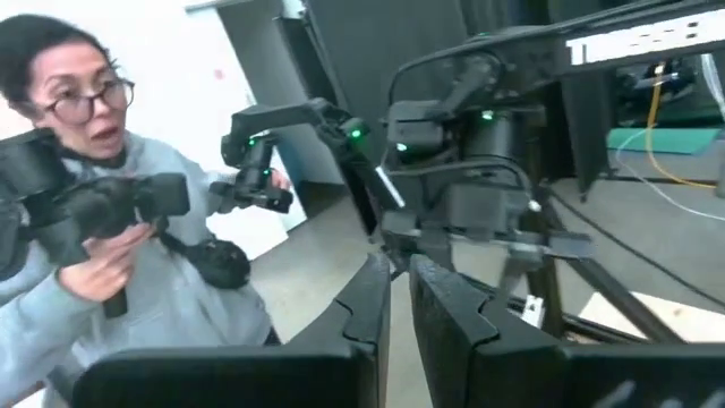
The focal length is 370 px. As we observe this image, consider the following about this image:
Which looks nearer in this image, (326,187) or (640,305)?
(640,305)

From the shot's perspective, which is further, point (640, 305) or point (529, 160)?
point (640, 305)

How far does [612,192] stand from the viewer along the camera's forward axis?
2558mm

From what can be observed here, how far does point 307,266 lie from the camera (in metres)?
3.044

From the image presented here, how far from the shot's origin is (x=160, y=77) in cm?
296.5

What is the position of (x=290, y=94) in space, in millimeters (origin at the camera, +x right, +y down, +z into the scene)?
(-769, -1074, 3551)

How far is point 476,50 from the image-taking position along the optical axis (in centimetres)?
31.4

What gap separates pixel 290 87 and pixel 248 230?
4.661 ft

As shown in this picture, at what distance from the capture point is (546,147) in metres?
2.690

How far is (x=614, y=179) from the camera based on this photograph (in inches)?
106.02

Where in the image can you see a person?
(102, 249)

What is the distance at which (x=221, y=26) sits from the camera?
3.318 meters

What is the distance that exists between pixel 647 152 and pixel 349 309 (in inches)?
140.15

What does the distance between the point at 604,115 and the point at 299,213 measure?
2897 millimetres

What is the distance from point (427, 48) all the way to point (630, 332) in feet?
6.855

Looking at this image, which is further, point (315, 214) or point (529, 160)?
point (315, 214)

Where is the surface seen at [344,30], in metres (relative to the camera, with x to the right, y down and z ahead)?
(-0.146, -1.027, 2.140)

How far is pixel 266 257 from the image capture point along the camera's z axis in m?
3.462
